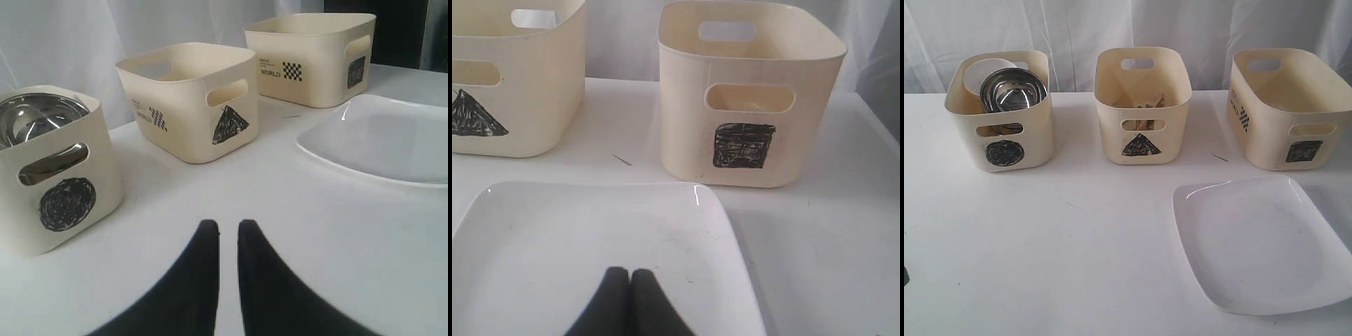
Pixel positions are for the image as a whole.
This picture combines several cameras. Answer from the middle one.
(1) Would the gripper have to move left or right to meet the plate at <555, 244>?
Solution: left
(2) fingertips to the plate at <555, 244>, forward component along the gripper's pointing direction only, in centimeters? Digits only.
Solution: 24.8
